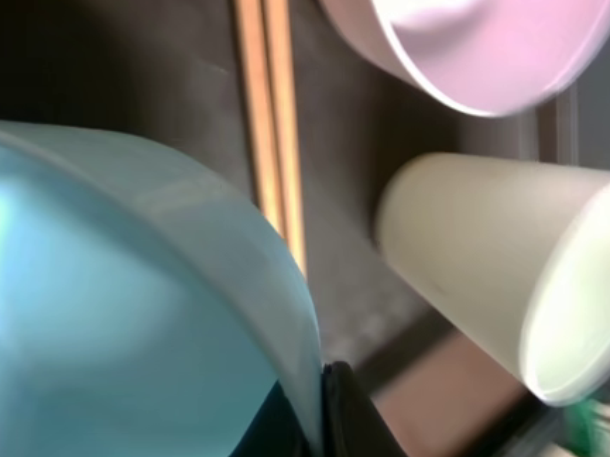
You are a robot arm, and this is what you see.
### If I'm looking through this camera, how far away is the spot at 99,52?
roughly 12.6 cm

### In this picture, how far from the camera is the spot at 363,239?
roughly 19.6 cm

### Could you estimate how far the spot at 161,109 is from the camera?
roughly 13.9 cm

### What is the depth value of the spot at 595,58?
roughly 22.3 cm

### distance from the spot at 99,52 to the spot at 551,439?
roughly 39.8 cm

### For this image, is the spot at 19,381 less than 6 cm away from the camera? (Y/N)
N

